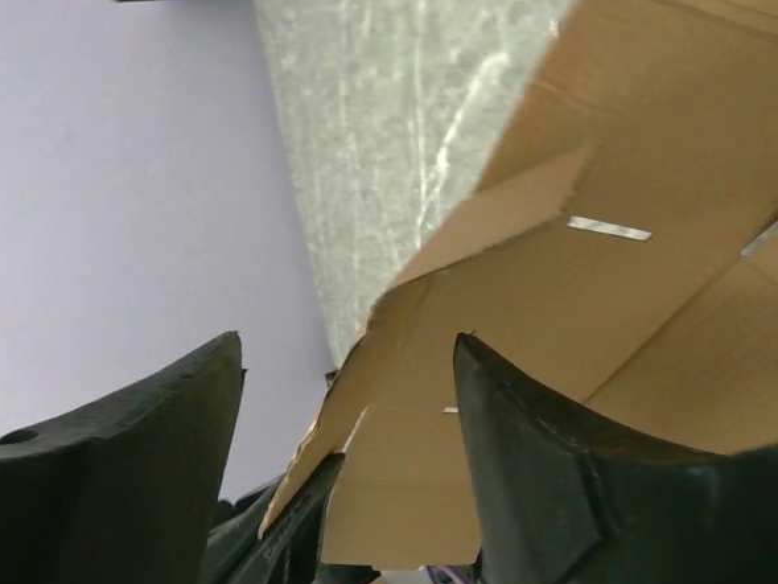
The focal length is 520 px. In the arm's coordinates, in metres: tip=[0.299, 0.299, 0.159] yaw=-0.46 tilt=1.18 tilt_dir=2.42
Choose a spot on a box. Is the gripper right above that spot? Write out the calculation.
Box: at (609, 255)
Spot straight below the gripper: (576, 281)
Error right in the picture ≈ 0.002 m
Error up in the picture ≈ 0.009 m
Picture right, in the arm's axes = (cos(yaw), sin(yaw)) = (cos(-0.46), sin(-0.46)) = (0.896, -0.444)
Picture up, in the arm's axes = (-sin(yaw), cos(yaw)) = (0.444, 0.896)
Move = error right × picture right + error up × picture up = 0.002 × (0.896, -0.444) + 0.009 × (0.444, 0.896) = (0.006, 0.007) m
New position = tip + move = (0.299, 0.299) + (0.006, 0.007) = (0.305, 0.306) m
Distance to move = √(0.006² + 0.007²) = 0.009 m
Lined up (within 0.02 m)? 0.009 < 0.02, so yes
